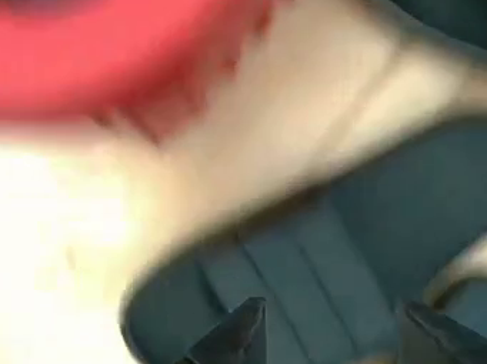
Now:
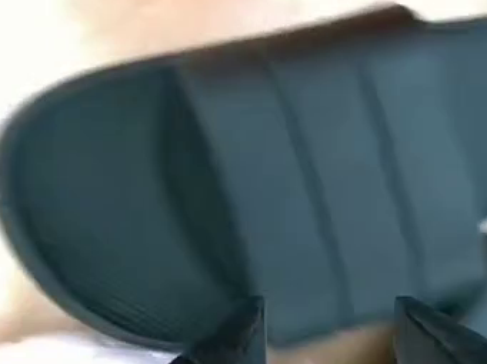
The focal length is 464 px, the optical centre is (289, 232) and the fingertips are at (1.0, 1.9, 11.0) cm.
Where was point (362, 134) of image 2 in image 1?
[298, 271]
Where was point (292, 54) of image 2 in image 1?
[252, 235]
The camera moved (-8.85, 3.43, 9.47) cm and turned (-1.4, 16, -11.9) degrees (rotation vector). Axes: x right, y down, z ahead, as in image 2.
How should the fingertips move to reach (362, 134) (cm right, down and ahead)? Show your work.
Match in image 1: (298, 271)
Lens distortion: small
With the camera's turn undone = (298, 271) rotated by (1.4, -16, 11.9) degrees = (159, 248)
Disparity in x = 159 − 362 = -203 px
Pixels from centre = 159 − 289 = -130 px
Depth = (focal length × move right − pixels from centre × move ahead) ÷ disparity = (464 × (-8.85) − (-130) × 9.47) ÷ (-203) = (-4106.4 − (-1231.1)) ÷ (-203) = -2875.3 ÷ (-203) = 14.2 cm
Right of the camera = (x − centre x) × depth ÷ focal length = (362 − 289) × 14.2 ÷ 464 = 2.2 cm
Down from the camera = (y − centre y) × depth ÷ focal length = (134 − 232) × 14.2 ÷ 464 = -3.0 cm
Offset = (right, down, depth) − fingertips = (2.2, -3.0, 14.2) − (1.0, 1.9, 11.0) = (1.2, -4.9, 3.2) cm
Would closing now pinch that exact spot? no
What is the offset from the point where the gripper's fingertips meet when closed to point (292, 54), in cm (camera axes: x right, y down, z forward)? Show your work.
Match in image 1: (252, 235)
Lens distortion: small
With the camera's turn undone = (252, 235) rotated by (1.4, -16, 11.9) degrees = (117, 201)
Disparity in x = 117 − 292 = -175 px
Pixels from centre = 117 − 289 = -172 px
Depth = (focal length × move right − pixels from centre × move ahead) ÷ disparity = (464 × (-8.85) − (-172) × 9.47) ÷ (-175) = (-4106.4 − (-1628.84)) ÷ (-175) = -2477.56 ÷ (-175) = 14.2 cm
Right of the camera = (x − centre x) × depth ÷ focal length = (292 − 289) × 14.2 ÷ 464 = 0.1 cm
Down from the camera = (y − centre y) × depth ÷ focal length = (54 − 232) × 14.2 ÷ 464 = -5.4 cm
Offset = (right, down, depth) − fingertips = (0.1, -5.4, 14.2) − (1.0, 1.9, 11.0) = (-0.9, -7.3, 3.2) cm
Would closing now pinch that exact spot? no
